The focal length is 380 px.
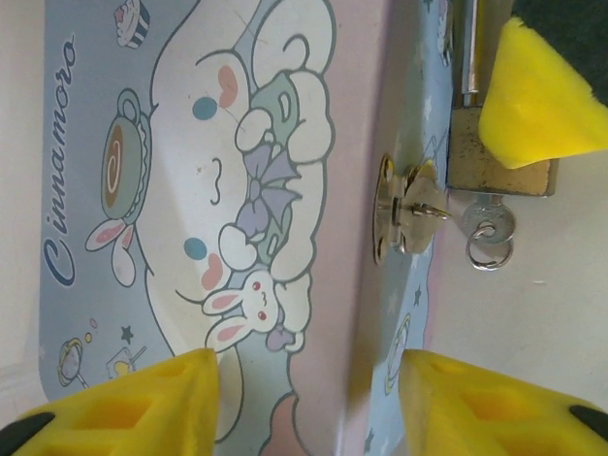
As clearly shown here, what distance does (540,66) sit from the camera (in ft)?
0.221

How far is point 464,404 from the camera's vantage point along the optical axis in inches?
2.58

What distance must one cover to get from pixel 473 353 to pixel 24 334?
1.197 feet

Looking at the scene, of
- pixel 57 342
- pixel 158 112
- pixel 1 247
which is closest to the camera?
pixel 158 112

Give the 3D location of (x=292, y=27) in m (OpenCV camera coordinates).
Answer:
(-0.002, -0.040, 0.076)

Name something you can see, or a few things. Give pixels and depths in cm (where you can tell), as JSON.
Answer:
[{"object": "brass padlock", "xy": [473, 156]}, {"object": "small silver key", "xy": [490, 221], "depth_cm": 12.5}, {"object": "wire ring", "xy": [490, 252]}, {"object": "pastel cartoon tin", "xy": [216, 180], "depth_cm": 9.1}]

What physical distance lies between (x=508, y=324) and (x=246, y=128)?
0.339 feet

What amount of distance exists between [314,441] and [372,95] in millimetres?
70

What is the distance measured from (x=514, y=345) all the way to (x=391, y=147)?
0.282ft

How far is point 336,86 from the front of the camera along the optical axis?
7.1 cm

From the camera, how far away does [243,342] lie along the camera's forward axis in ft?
0.292

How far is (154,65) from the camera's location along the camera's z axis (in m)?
0.100

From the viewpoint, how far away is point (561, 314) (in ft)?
0.379

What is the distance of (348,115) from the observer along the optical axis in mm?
72

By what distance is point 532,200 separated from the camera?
4.66 inches

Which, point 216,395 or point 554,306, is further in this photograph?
point 554,306

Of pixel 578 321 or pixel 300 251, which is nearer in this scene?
pixel 300 251

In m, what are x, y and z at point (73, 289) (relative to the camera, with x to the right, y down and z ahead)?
(-0.077, 0.021, 0.127)
